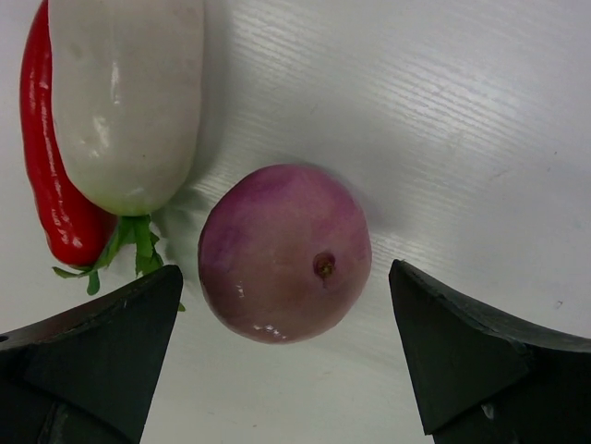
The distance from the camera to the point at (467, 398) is 8.3 centimetres.
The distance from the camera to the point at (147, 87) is 14.3 centimetres.
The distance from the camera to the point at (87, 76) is 13.5 centimetres.
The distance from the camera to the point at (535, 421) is 6.3 centimetres.
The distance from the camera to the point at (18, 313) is 23.6 centimetres.
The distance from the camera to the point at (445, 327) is 9.5 centimetres.
